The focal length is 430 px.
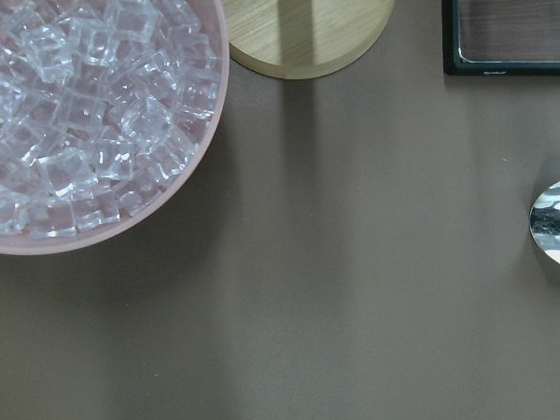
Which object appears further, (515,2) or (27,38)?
(515,2)

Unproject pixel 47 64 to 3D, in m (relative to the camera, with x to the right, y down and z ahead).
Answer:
(-0.142, -0.089, 0.262)

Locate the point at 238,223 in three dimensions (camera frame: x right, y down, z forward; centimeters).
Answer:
(-3.1, 1.0, 31.8)

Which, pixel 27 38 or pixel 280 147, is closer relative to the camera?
pixel 27 38

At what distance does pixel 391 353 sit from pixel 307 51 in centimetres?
23.0

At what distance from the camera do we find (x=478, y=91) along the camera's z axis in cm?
32.6

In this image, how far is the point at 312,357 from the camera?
31.8cm

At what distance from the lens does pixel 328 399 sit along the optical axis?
1.043 ft

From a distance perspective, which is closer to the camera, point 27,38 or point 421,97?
point 27,38

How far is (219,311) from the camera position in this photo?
31.7cm

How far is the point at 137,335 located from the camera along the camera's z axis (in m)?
0.32

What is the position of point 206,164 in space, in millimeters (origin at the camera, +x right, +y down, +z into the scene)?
(-54, -34, 319)

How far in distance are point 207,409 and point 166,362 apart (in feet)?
0.15

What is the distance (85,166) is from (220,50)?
0.349 ft

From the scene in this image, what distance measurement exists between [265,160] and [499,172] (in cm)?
17.7

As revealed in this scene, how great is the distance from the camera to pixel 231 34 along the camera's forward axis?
311 millimetres

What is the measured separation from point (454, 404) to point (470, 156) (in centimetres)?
18.5

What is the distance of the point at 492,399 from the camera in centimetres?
32.1

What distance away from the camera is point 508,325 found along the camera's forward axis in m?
0.32

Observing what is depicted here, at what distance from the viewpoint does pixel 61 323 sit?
313mm

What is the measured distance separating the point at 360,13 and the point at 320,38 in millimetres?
35
